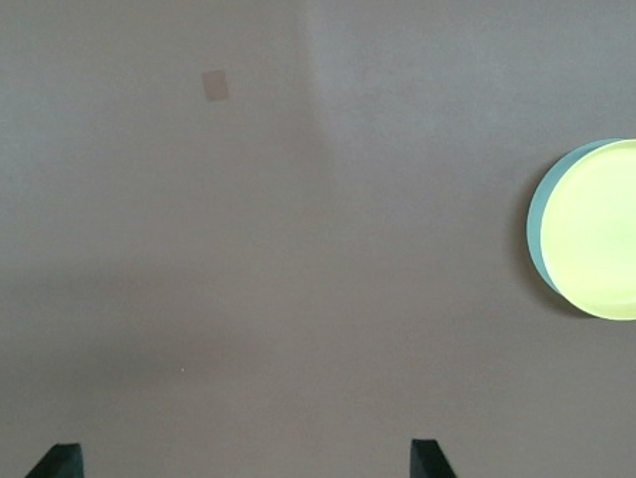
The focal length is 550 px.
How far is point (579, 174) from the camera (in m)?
0.570
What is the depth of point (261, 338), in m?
0.600
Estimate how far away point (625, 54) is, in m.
0.564
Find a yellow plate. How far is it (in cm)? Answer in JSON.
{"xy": [632, 216], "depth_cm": 57.7}
